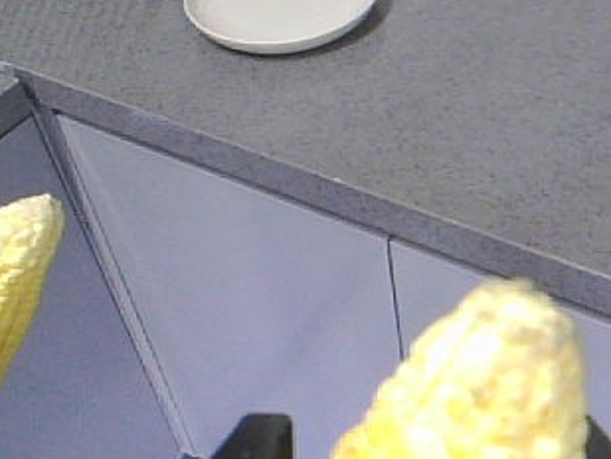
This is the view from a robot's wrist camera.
distance from camera to point (89, 234) (millimeters)	1158
direct distance point (101, 188)–point (477, 48) (millimeters)	424
point (101, 188) depth (from camera) (millimeters)	1065
distant one of point (477, 48), point (254, 355)	point (254, 355)
point (254, 355)–point (6, 450) distance (millimeters)	304
measured depth of point (76, 376) (millimeters)	1237
